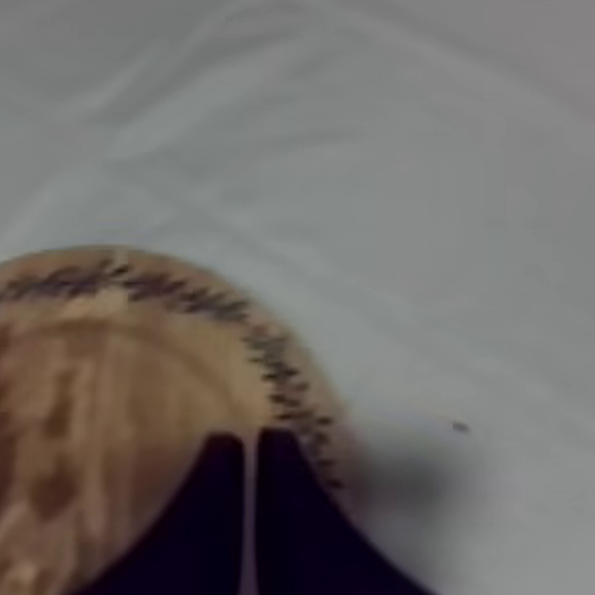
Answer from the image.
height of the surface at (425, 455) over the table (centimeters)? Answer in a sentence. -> It's 0.0 centimeters up.
